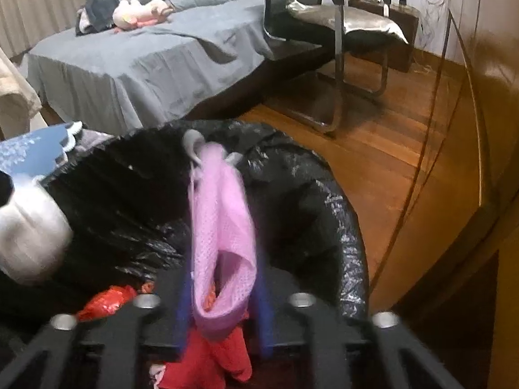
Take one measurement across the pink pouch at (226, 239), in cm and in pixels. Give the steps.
Real size ≈ 2.4 cm
Edges: (191, 241), (255, 238)
Size in pixels = √((255 - 191)² + (241 - 238)²) = 64 px
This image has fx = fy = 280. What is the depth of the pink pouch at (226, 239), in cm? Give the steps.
Distance from the camera = focal length · real size / size in pixels = 280 · 2.4 / 64 = 10.5 cm
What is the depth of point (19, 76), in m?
0.600
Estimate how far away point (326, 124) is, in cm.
115.1
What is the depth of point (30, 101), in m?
0.657
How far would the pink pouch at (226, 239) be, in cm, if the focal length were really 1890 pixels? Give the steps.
Distance from the camera = focal length · real size / size in pixels = 1890 · 2.4 / 64 = 70.9 cm
